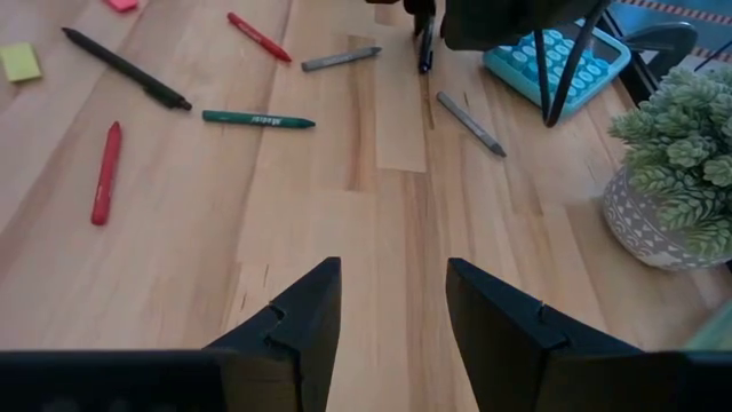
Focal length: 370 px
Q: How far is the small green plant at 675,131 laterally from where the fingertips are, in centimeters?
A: Just about 18.4 centimeters to the right.
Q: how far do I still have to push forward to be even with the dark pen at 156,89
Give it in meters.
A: Approx. 0.215 meters.
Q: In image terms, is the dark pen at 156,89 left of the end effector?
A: Yep.
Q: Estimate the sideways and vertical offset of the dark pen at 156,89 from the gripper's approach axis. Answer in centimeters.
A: Shift 17.8 centimeters to the left and 4.1 centimeters up.
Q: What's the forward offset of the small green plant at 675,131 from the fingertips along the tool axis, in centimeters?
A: 13.9 centimeters or so.
